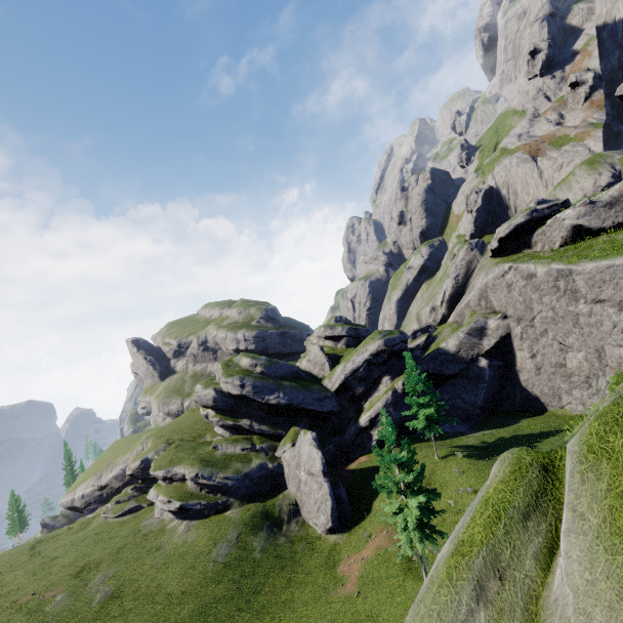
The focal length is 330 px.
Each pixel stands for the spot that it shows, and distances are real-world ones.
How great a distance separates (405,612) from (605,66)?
11335 cm

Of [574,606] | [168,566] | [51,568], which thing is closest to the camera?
[574,606]

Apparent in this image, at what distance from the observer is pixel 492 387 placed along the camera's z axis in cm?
4162

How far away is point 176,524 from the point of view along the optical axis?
3381 centimetres

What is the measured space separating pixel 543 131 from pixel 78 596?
9485cm

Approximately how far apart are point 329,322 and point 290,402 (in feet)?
56.1

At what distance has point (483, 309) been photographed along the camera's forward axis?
43.8 m

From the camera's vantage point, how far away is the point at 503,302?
40.2 m

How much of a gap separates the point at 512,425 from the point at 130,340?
2891 inches

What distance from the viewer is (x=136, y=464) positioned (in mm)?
44269

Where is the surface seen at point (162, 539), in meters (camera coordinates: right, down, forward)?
(-14.33, 21.96, 32.06)

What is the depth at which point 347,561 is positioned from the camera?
26570 mm

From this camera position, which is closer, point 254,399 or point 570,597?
point 570,597

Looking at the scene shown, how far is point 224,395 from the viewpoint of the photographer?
41.9 metres

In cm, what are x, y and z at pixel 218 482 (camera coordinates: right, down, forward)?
(-976, 1801, 3495)

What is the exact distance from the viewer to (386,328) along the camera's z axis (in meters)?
74.3

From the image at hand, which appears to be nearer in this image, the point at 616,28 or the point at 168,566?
the point at 168,566

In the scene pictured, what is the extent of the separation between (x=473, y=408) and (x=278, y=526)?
26.6 metres

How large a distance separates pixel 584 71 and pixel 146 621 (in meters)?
104

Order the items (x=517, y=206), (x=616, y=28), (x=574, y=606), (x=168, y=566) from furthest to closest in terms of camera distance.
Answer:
(x=616, y=28) > (x=517, y=206) > (x=168, y=566) > (x=574, y=606)

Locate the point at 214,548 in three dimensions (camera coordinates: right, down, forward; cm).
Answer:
(-853, 2096, 2933)

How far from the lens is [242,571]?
27.2 meters

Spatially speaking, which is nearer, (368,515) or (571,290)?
(368,515)
